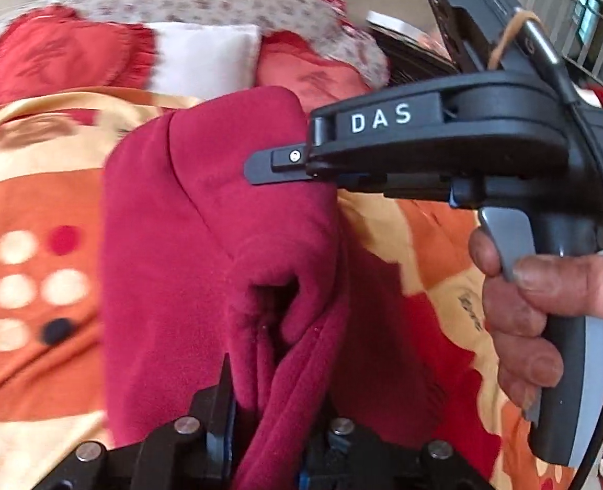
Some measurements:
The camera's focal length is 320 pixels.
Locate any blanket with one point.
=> (12,342)
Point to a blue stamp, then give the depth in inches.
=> no blue stamp in this image
